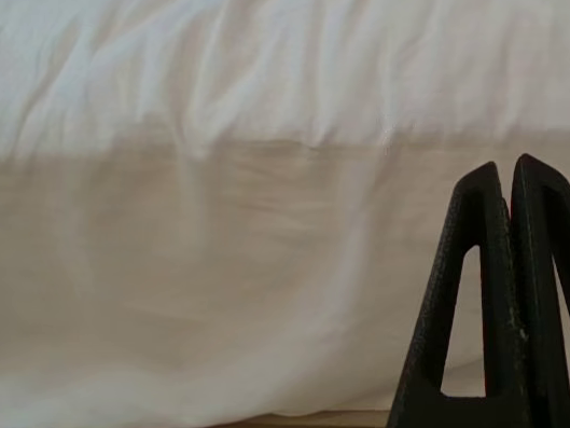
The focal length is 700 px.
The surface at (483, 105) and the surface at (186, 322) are 22.8 centimetres apart.
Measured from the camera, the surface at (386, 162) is 35.7 centimetres away.
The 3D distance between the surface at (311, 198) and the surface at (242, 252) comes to 5.7 centimetres.
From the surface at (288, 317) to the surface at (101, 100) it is 15.5 centimetres.
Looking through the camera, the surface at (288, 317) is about 42.5 centimetres away.
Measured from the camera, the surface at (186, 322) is 45.6 centimetres away.
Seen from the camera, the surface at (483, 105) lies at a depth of 34.2 centimetres.
